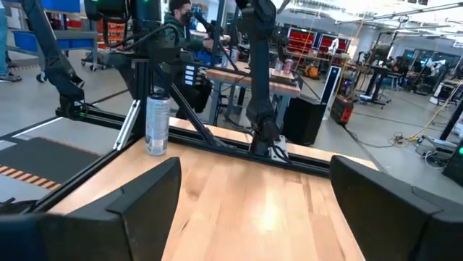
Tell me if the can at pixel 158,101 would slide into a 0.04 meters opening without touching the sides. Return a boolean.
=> false
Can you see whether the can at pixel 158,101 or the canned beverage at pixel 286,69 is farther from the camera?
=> the canned beverage
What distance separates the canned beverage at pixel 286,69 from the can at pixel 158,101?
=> 1.9 meters
